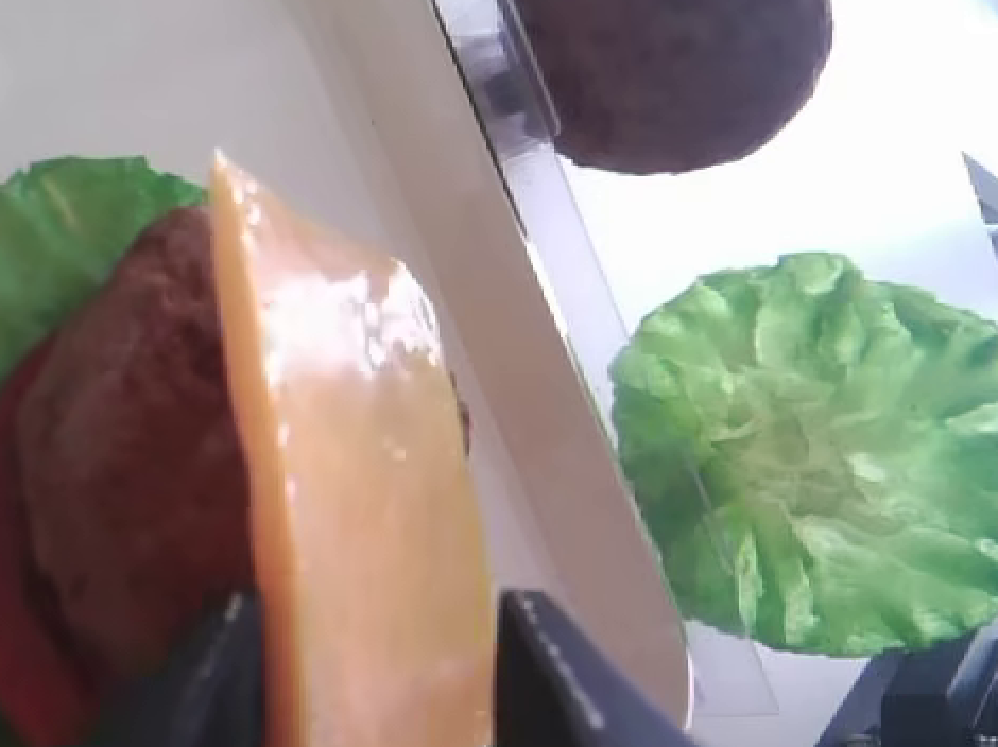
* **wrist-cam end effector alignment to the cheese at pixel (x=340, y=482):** 5 mm left, then 18 mm up
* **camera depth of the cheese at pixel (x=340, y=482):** 117 mm
